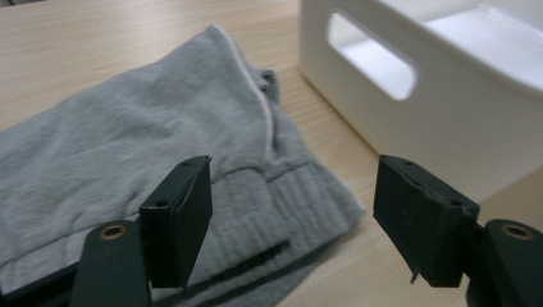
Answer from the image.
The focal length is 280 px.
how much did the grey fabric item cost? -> can't tell from the photo
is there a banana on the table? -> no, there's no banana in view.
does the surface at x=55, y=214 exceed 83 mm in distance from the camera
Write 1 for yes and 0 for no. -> 1
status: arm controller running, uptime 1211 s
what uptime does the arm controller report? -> it reports an uptime of 1211 s.
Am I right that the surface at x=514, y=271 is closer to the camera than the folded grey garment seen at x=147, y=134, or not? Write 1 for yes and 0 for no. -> 1
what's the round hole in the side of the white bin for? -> the hole isn't round, it's an elongated slot with rounded corners that looks like a handle.
